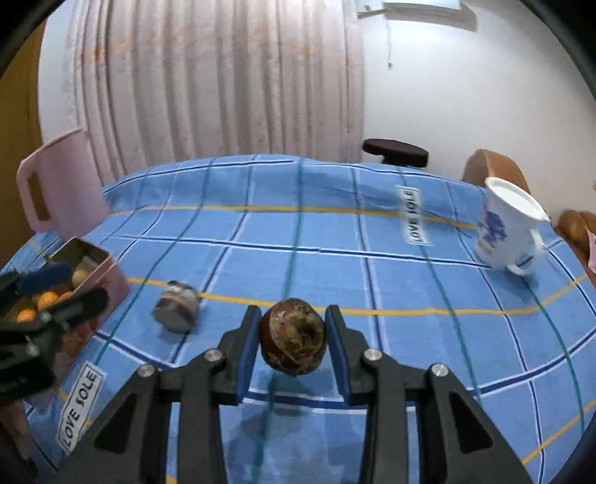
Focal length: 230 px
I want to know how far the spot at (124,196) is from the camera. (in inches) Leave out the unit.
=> 15.0
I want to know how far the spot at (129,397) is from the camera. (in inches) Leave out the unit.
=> 1.9
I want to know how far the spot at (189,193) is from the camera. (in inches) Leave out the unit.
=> 13.6
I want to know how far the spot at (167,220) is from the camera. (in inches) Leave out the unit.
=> 12.5
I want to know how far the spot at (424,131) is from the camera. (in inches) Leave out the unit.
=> 70.4
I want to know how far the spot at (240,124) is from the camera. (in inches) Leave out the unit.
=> 47.0
